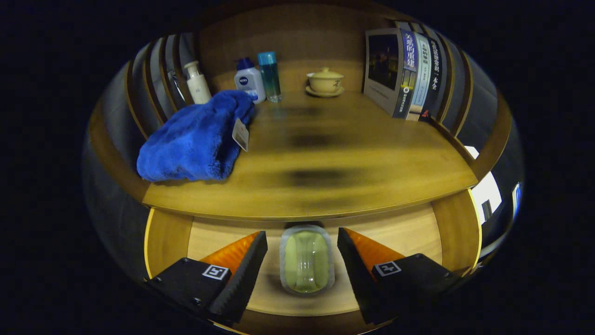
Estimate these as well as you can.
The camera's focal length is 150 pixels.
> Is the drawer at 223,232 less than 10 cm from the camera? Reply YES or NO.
NO
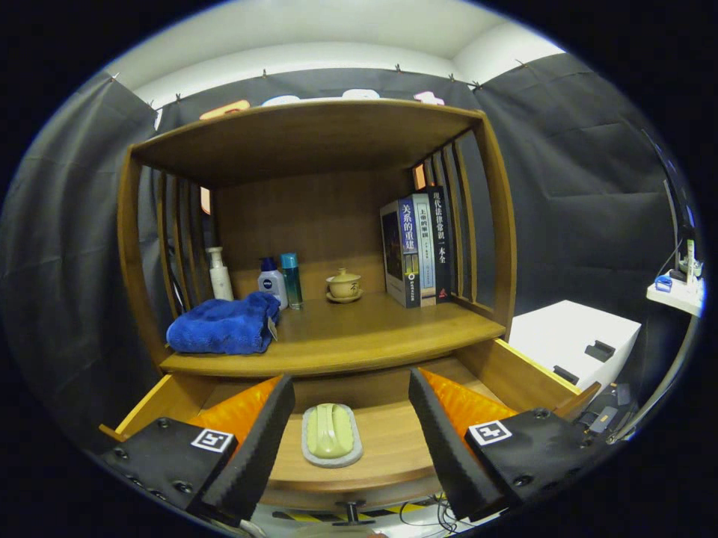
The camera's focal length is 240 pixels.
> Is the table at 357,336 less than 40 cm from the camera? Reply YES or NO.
YES
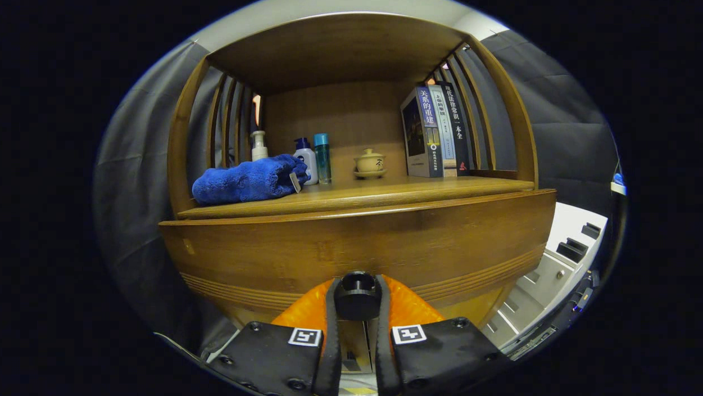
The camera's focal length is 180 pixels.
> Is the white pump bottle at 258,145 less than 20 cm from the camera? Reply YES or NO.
NO
